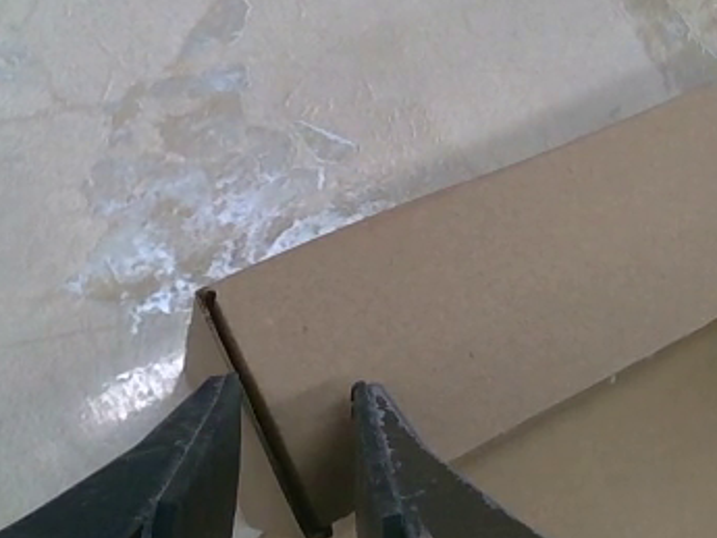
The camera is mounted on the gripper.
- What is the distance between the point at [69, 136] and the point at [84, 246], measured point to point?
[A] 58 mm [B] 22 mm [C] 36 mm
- [C] 36 mm
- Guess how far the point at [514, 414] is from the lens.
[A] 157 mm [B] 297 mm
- [A] 157 mm
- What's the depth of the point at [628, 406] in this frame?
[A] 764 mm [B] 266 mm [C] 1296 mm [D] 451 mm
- [B] 266 mm
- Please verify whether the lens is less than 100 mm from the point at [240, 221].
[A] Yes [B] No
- [B] No
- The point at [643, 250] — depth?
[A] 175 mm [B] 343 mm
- [A] 175 mm
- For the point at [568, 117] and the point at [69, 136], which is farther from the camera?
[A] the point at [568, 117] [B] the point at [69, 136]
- [A] the point at [568, 117]
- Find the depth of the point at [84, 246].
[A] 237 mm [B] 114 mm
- [A] 237 mm
